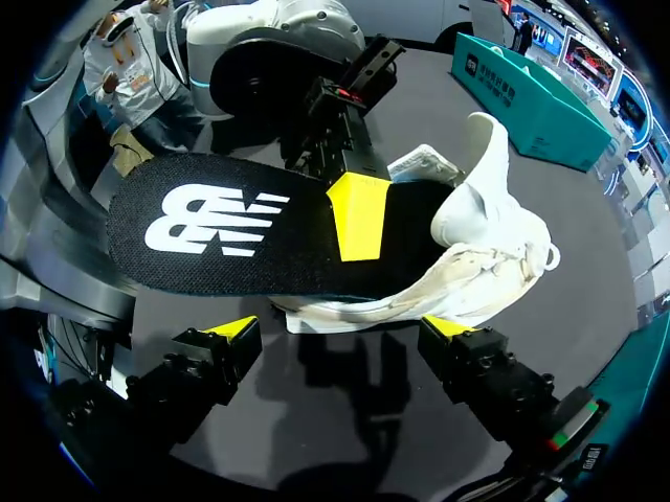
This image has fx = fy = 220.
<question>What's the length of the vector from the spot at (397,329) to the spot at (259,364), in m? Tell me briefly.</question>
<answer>Looks like 0.134 meters.</answer>
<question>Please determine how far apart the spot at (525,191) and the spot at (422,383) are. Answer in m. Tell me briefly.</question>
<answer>0.297 meters</answer>
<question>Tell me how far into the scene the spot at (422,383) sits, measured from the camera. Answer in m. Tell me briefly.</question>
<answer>Close to 0.158 meters.</answer>
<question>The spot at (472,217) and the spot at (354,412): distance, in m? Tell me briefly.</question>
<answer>About 0.181 meters.</answer>
